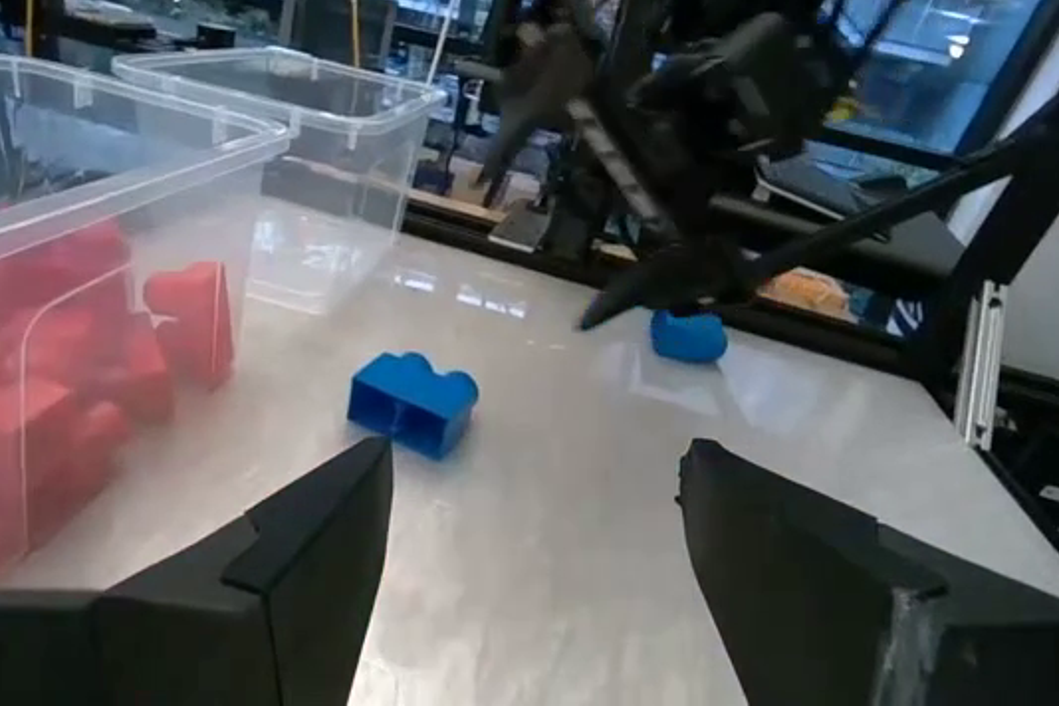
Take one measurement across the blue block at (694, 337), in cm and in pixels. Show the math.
Actual size ~ 6.1 cm
Edge pixels: (650, 336), (726, 339)
Apparent size = sqrt((726 - 650)**2 + (339 - 336)**2) = 76 px
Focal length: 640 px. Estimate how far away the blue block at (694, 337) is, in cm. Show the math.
Distance from the camera = focal length * actual size / apparent size = 640 * 6.1 / 76 = 51.4 cm
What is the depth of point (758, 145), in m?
0.292
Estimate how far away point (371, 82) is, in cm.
58.8
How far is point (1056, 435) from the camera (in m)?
0.586
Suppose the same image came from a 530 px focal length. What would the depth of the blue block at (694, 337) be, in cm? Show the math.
Distance from the camera = focal length * actual size / apparent size = 530 * 6.1 / 76 = 42.5 cm
